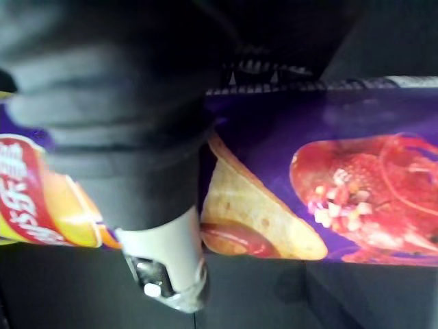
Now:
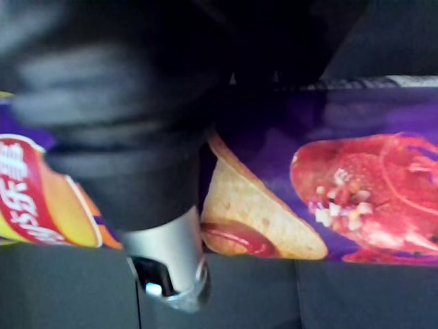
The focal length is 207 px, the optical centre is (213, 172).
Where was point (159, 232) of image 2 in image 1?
on the gripper
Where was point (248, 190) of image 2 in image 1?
moved
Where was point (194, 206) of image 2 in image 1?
on the gripper
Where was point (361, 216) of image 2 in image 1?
moved
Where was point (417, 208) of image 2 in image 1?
moved
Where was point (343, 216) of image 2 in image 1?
moved
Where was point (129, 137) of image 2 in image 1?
on the gripper
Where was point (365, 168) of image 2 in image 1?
moved
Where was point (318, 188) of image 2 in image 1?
moved
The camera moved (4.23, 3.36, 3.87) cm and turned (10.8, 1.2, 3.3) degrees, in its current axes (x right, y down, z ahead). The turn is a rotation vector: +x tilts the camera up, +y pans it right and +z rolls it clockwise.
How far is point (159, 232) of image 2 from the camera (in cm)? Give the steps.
Same point in image 1: it moves with the camera, so can't triangulate
Depth ≈ 6.3 cm
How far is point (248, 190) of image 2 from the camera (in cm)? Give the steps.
Same point in image 1: it moved, so can't triangulate
Depth ≈ 7.8 cm
